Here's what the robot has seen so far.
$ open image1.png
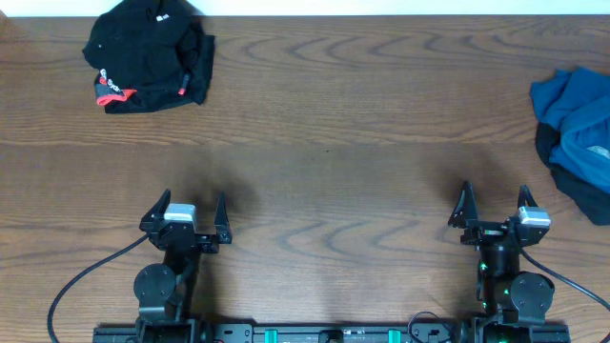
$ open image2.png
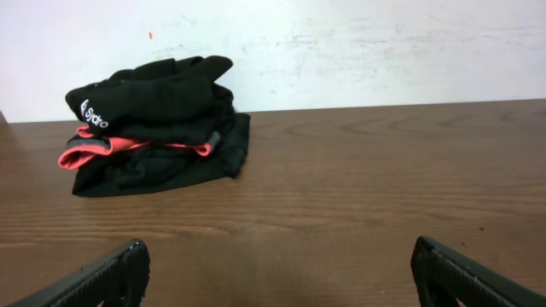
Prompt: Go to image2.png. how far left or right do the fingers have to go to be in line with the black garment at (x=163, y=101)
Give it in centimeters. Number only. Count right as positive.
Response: -14.0

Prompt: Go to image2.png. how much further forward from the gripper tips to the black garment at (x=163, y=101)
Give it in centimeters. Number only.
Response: 26.8

